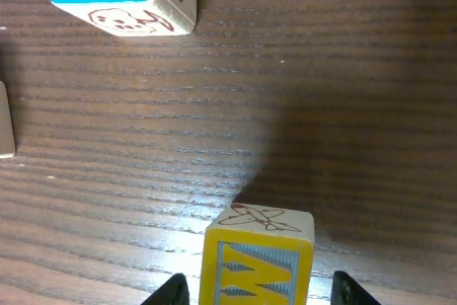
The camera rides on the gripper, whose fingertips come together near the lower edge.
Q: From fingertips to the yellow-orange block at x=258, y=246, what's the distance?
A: About 1.9 cm.
